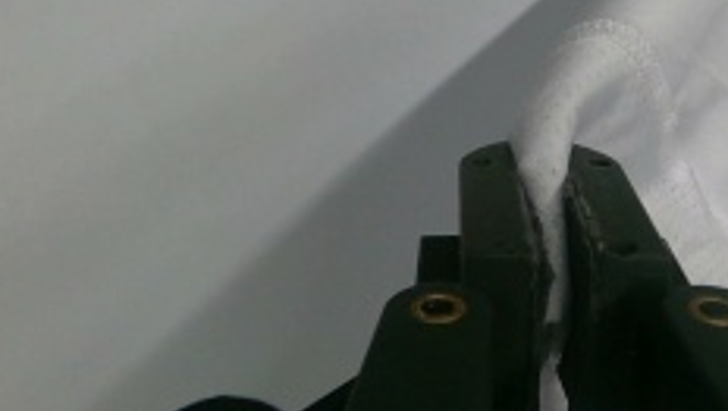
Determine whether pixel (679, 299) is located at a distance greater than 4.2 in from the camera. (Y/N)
N
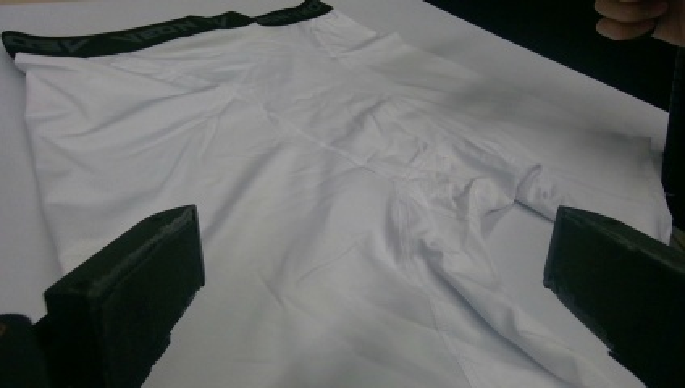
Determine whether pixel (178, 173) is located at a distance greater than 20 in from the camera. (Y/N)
N
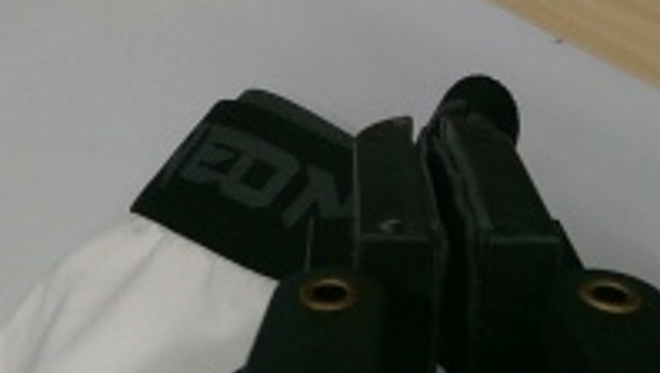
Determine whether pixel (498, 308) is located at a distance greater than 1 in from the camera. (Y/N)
Y
